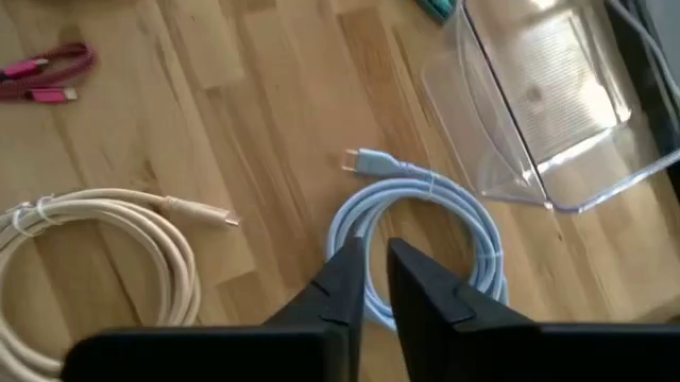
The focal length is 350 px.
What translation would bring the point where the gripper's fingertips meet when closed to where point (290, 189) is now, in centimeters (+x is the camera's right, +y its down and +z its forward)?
(-5.7, -2.1, 17.1)

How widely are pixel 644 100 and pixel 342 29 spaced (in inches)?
12.59

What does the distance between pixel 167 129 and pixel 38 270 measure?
133 millimetres

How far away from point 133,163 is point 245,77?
0.356 ft

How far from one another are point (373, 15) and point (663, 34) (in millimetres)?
290

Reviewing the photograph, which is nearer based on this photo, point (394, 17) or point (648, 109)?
point (394, 17)

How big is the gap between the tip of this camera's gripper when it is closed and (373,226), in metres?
0.176

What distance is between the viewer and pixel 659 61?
13.11 inches

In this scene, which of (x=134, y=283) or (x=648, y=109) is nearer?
(x=134, y=283)

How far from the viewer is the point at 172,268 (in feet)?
0.825

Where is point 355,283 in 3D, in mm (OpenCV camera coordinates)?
(2, 20, 74)

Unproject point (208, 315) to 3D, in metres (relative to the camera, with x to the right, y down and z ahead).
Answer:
(-0.108, 0.095, 0.264)

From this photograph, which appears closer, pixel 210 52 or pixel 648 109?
pixel 210 52

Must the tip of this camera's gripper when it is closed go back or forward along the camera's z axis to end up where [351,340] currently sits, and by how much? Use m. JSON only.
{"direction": "back", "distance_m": 0.047}

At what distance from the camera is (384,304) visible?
0.934 feet

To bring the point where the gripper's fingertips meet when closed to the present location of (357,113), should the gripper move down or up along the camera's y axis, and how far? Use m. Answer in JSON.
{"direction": "up", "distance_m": 0.087}

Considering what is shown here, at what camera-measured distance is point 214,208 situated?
0.267 m

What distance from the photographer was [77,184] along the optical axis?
24.8cm

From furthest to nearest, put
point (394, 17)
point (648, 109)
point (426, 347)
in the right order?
point (648, 109) → point (394, 17) → point (426, 347)

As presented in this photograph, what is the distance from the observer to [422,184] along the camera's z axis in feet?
0.927

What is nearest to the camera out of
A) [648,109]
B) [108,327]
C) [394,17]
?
[108,327]

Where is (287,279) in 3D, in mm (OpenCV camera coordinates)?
(-49, 70, 277)

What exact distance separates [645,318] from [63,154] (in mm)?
546

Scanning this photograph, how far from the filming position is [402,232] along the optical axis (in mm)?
298

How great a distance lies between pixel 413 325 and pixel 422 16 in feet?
1.004

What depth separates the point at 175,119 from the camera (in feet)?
0.867

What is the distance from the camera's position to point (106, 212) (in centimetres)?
23.8
